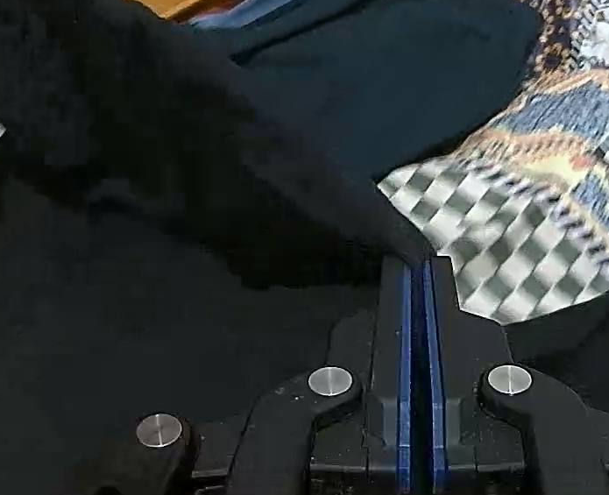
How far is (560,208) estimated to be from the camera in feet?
0.936

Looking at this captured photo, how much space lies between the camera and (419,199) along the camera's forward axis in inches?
12.17

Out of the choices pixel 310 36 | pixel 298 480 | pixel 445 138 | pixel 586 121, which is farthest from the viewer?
pixel 310 36

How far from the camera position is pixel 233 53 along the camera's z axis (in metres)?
0.434

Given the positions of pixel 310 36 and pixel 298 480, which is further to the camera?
pixel 310 36

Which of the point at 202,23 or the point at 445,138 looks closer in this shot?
the point at 445,138

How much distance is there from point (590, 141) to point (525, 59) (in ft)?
0.576

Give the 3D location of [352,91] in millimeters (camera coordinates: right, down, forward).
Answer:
(37, -124, 421)

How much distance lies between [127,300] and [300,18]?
314 millimetres

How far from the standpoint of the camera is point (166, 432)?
7.4 cm

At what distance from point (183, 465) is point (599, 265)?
0.902 ft

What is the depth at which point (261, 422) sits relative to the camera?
0.248 feet

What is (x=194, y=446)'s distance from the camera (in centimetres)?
7.4

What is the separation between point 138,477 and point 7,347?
0.657 ft

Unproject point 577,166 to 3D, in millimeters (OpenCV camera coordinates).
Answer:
(165, -45, 297)

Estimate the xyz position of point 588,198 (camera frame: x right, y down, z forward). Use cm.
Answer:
(16.6, -2.5, 28.7)

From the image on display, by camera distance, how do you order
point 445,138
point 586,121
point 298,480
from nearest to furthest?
point 298,480, point 586,121, point 445,138

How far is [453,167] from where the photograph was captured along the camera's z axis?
12.55 inches

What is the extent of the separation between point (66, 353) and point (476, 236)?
214 millimetres

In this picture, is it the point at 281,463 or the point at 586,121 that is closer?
the point at 281,463

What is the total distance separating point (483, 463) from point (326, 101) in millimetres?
376

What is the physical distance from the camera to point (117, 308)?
237 mm

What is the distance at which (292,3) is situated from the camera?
0.464 meters
